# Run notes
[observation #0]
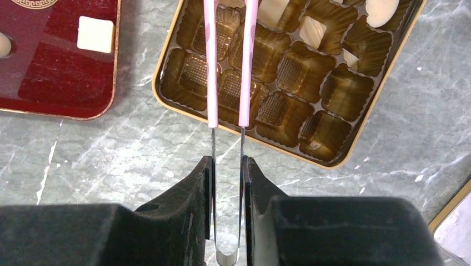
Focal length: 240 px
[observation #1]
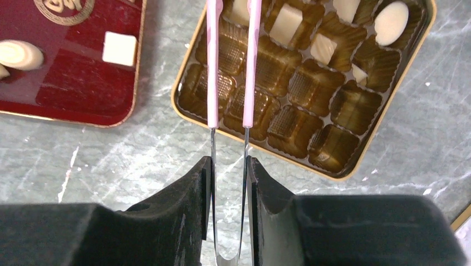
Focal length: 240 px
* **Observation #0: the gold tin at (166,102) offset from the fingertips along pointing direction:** 2 inches
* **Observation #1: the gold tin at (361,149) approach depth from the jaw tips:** 2 inches
